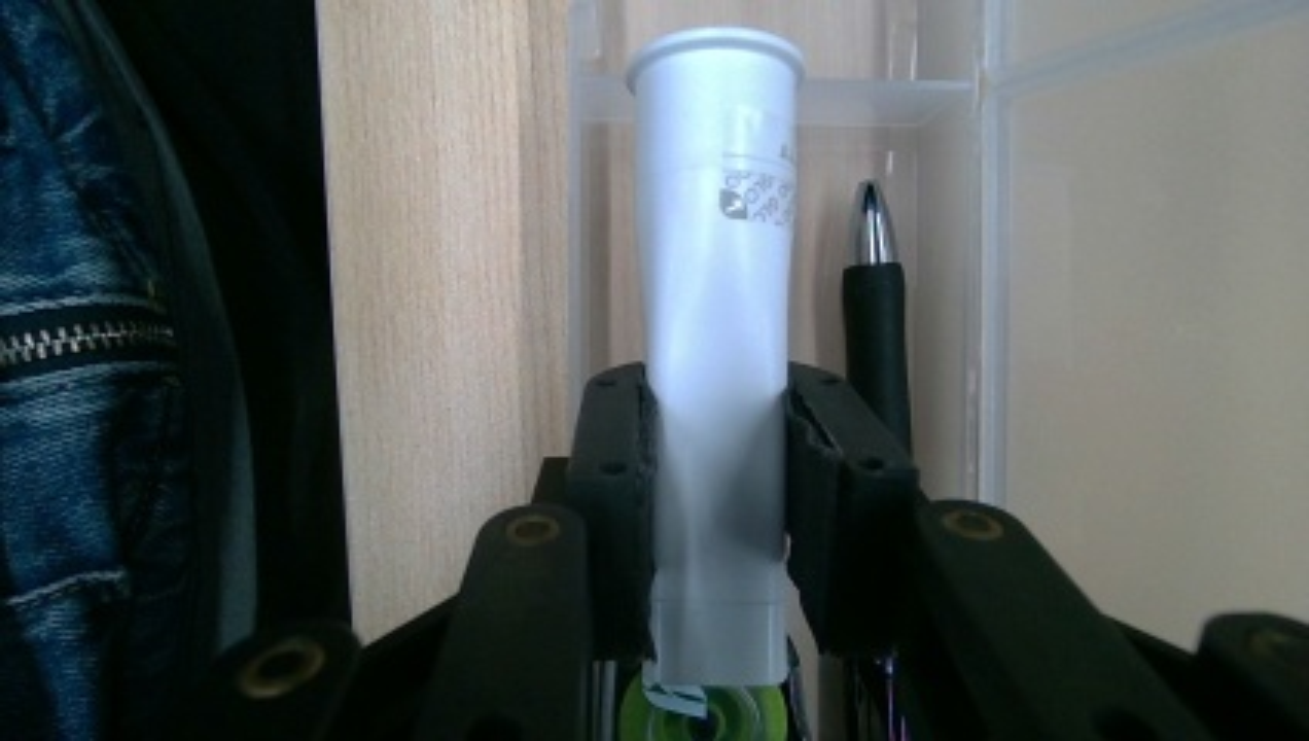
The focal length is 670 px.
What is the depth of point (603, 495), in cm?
7.0
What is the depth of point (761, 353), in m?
0.084
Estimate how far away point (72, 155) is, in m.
0.154
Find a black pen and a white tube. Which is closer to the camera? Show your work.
Black pen: pixel (872, 325), depth ~ 12.5 cm
White tube: pixel (717, 310), depth ~ 8.2 cm
Depths: 8.2 < 12.5
Answer: white tube
